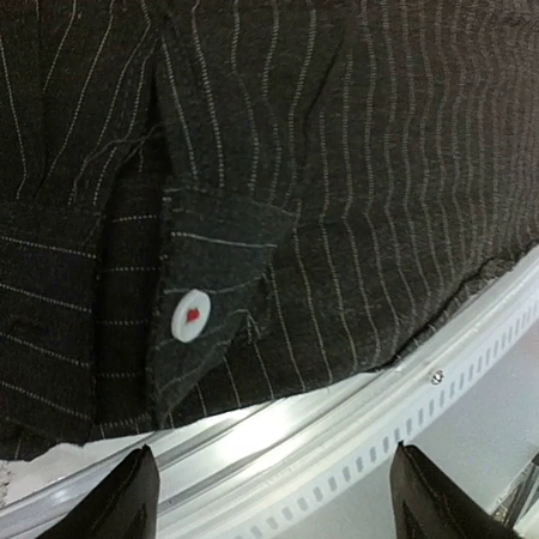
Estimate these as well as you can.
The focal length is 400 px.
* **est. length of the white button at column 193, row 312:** 1.5 cm.
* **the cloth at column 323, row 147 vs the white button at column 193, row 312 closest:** The white button.
